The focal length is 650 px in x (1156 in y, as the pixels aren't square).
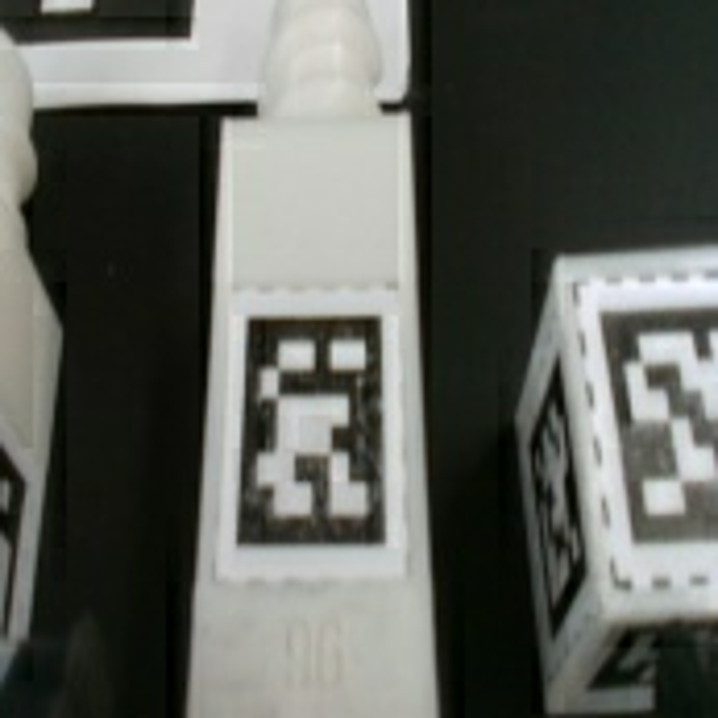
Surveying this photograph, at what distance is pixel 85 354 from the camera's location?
127 mm

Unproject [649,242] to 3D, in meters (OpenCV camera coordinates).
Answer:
(0.058, -0.013, 0.134)

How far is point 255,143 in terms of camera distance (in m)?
0.099

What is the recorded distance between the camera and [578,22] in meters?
0.150

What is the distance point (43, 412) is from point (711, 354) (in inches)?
4.33

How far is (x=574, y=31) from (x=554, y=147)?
2.0 cm

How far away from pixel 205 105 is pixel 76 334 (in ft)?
0.130

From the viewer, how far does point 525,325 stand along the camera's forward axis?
129 millimetres

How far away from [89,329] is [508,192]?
0.087 meters

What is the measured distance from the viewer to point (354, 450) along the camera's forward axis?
86 millimetres

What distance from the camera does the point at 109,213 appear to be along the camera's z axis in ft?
0.448

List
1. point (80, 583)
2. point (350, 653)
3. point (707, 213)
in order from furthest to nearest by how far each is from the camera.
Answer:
point (707, 213) > point (80, 583) > point (350, 653)

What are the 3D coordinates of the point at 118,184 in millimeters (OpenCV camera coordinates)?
(-51, -21, 139)

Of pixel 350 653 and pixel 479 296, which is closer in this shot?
pixel 350 653

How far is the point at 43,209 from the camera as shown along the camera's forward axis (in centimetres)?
13.7

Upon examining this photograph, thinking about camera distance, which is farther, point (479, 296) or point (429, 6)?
point (429, 6)

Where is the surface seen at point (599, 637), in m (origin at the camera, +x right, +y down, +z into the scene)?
(0.032, 0.021, 0.088)

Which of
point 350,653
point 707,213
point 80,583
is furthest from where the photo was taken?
point 707,213

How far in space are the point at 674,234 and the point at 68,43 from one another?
0.134 m

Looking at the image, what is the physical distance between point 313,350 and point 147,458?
47 mm

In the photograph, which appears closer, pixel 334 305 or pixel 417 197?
pixel 334 305

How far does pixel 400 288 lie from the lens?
0.305 feet

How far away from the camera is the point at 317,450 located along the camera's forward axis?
0.086m
